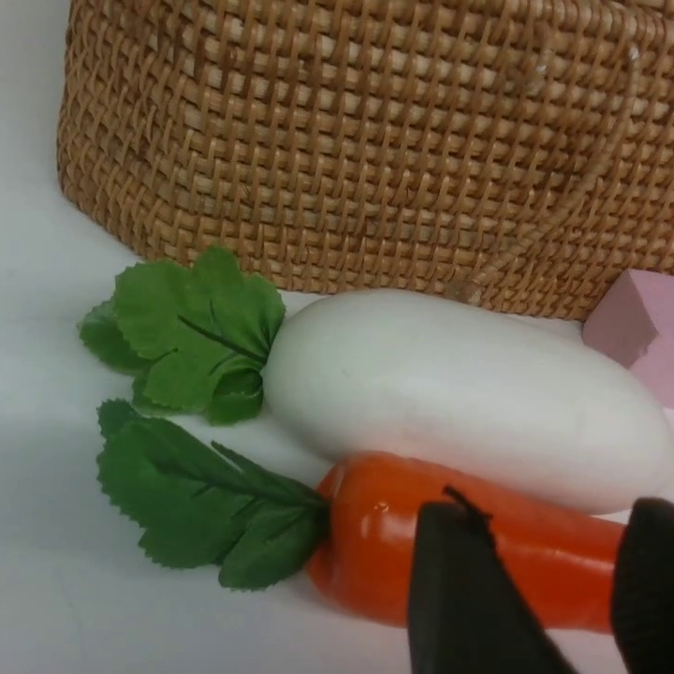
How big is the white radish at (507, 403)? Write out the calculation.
Actual span ≈ 12.1 cm
Endpoints: (270, 354), (672, 438)
Span in the image = √((672 − 270)² + (438 − 354)²) = 411 px
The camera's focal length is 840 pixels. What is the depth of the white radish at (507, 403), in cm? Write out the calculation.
Distance = focal length × actual span / span in the image = 840 × 12.1 / 411 = 24.7 cm
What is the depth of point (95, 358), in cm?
27.3
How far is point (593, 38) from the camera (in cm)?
25.0
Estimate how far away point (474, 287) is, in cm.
31.9
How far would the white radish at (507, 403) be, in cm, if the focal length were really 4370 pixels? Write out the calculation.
Distance = focal length × actual span / span in the image = 4370 × 12.1 / 411 = 128.7 cm
